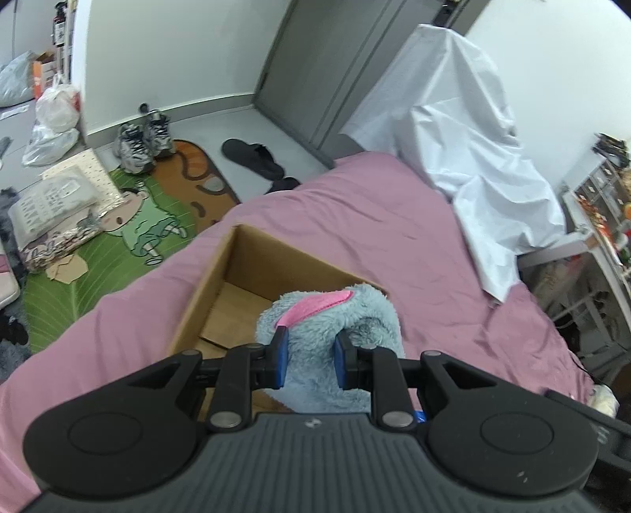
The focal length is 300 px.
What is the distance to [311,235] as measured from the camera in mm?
391

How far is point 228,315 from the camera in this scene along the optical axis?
284mm

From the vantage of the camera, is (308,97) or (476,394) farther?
(308,97)

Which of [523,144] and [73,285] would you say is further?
[523,144]

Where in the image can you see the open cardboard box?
(221, 276)

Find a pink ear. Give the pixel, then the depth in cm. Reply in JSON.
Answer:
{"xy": [314, 305], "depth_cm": 14.4}

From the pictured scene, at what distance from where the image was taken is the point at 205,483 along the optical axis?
0.039m

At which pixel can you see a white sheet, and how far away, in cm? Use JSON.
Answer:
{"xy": [473, 158], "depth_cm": 66.2}

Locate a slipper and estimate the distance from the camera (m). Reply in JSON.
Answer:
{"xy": [252, 158], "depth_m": 1.088}

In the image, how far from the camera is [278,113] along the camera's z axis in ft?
4.500

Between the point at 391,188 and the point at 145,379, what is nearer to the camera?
the point at 145,379

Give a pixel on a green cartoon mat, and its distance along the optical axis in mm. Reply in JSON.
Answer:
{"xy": [118, 236], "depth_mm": 733}

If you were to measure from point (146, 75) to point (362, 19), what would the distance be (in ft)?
2.911

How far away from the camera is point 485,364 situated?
38.5 centimetres

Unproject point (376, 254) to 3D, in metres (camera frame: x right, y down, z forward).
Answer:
(0.094, -0.014, 0.424)

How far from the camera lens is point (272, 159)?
1142 millimetres

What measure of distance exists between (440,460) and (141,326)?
273 mm

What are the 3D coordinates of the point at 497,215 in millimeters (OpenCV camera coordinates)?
(479, -125, 646)

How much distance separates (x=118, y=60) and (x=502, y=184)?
1287mm

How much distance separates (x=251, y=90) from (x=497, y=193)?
1310 millimetres

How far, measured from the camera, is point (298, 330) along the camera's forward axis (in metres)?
0.136

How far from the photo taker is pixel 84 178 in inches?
28.47
